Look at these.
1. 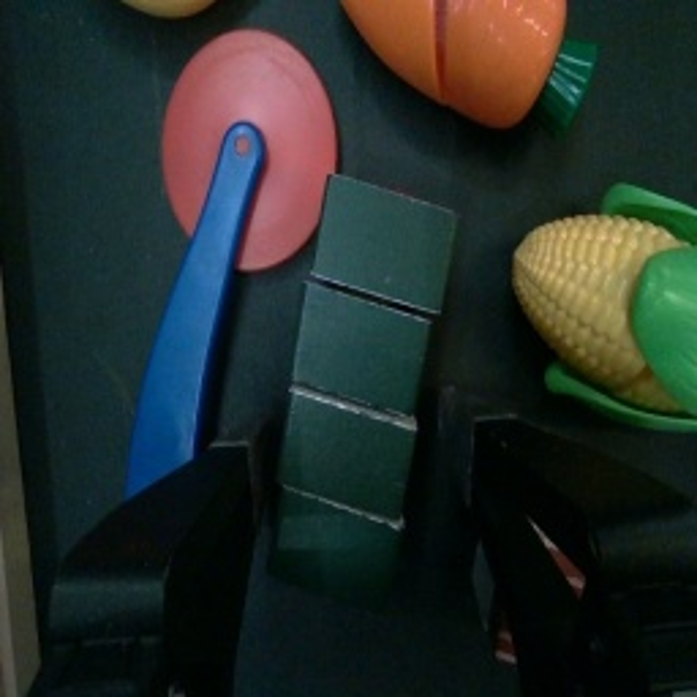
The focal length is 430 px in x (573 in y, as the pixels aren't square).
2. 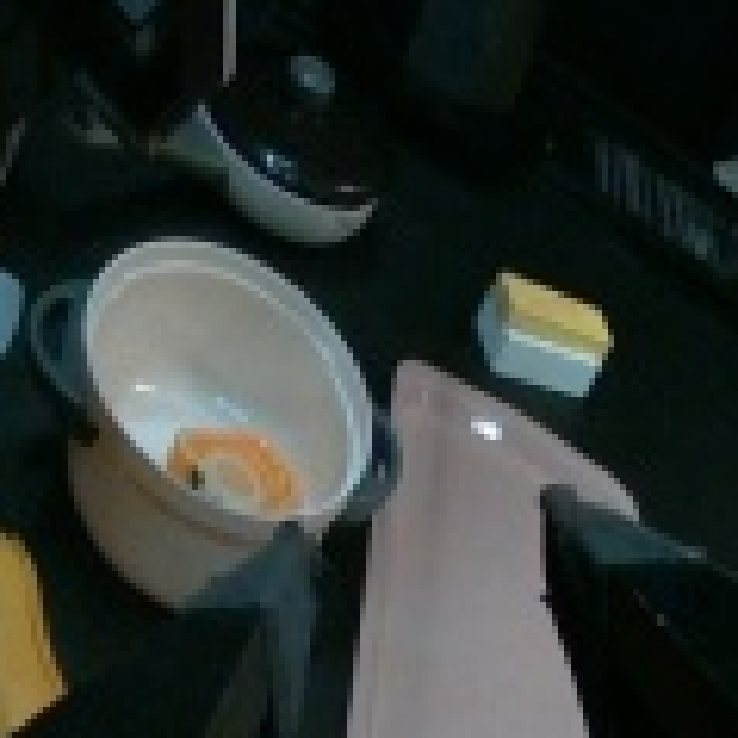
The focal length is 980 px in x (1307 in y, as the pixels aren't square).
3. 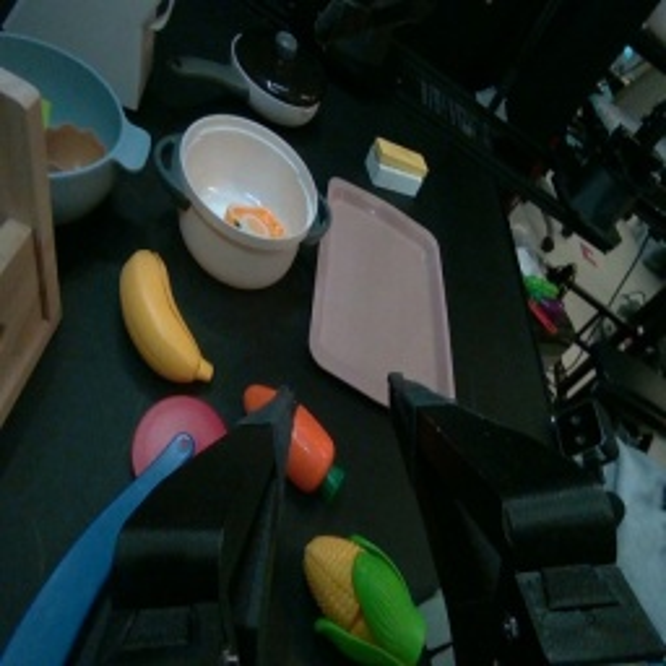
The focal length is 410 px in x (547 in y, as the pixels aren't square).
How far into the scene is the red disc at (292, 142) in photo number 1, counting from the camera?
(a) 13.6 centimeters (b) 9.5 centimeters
a

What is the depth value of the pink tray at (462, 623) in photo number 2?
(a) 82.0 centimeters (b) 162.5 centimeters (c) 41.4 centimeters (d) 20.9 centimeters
c

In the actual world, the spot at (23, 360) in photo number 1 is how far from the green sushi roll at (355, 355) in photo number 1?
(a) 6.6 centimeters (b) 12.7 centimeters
b

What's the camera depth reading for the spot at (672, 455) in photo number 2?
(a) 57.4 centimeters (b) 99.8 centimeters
a

